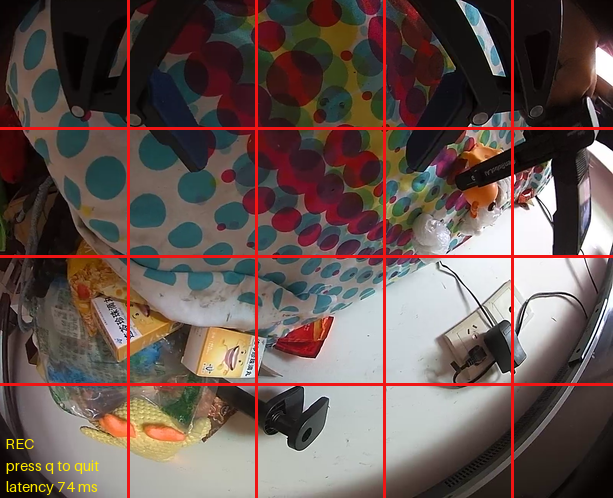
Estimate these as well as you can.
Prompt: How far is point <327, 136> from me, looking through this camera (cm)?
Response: 14.4 cm.

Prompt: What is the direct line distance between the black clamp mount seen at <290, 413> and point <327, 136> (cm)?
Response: 30.1 cm.

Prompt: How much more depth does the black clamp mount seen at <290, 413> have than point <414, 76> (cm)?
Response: 10.7 cm.

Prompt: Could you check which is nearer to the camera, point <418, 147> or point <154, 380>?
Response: Point <418, 147>.

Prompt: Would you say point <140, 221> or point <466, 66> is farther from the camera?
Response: Point <140, 221>.

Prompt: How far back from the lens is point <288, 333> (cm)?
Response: 33.5 cm.

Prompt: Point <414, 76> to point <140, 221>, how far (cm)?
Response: 21.0 cm.

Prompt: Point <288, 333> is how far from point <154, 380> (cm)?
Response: 20.6 cm.

